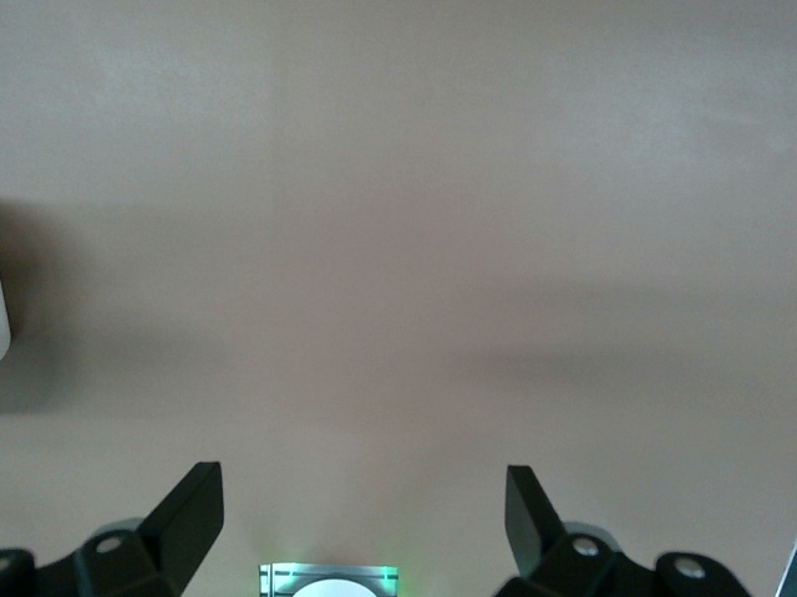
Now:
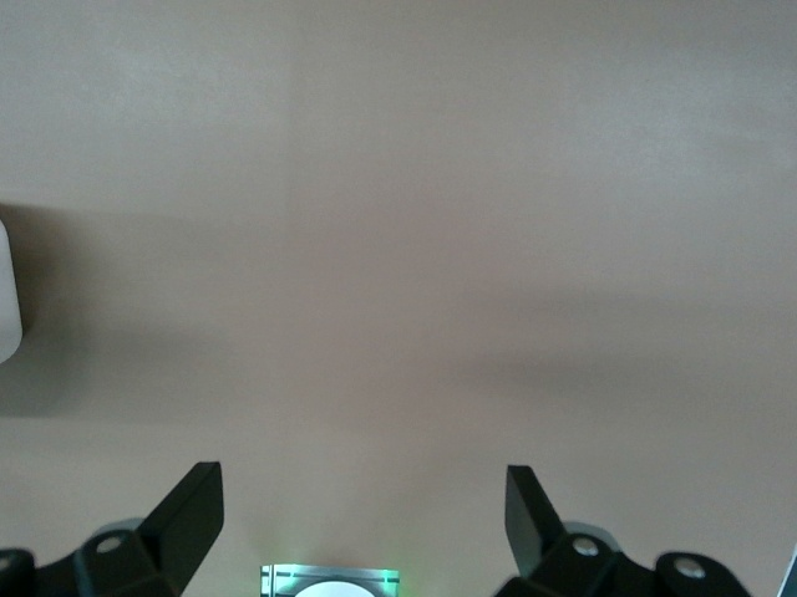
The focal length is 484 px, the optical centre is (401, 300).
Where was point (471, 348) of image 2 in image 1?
[464, 343]
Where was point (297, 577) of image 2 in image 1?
[296, 576]
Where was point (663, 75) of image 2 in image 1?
[652, 59]
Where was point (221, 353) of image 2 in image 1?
[212, 353]
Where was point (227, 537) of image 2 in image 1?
[224, 537]
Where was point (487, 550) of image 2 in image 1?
[486, 545]
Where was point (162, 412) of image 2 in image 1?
[155, 413]
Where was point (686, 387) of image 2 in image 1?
[684, 377]
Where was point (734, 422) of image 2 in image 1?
[732, 411]
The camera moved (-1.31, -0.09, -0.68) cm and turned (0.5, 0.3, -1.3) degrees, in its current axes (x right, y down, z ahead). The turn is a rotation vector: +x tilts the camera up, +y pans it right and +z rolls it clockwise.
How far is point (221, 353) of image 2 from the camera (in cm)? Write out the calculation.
In image 1: (212, 353)
Lens distortion: small
Corrected for the turn = (212, 353) rotated by (-0.5, -0.3, 1.3) degrees = (208, 353)
Disparity in x = 208 - 221 = -13 px
Pixels from centre = 208 - 401 = -193 px
Depth = (focal length × move right - pixels from centre × move ahead) / disparity = (484 × (-1.31) - (-193) × (-0.68)) / (-13) = (-634.04 - 131.24) / (-13) = -765.28 / (-13) = 58.9 cm
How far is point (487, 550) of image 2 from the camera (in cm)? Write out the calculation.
In image 1: (486, 545)
Lens distortion: small
Corrected for the turn = (486, 545) rotated by (-0.5, -0.3, 1.3) degrees = (478, 552)
Disparity in x = 478 - 487 = -9 px, too small to triangulate
Estimated depth ≈ 67.9 cm
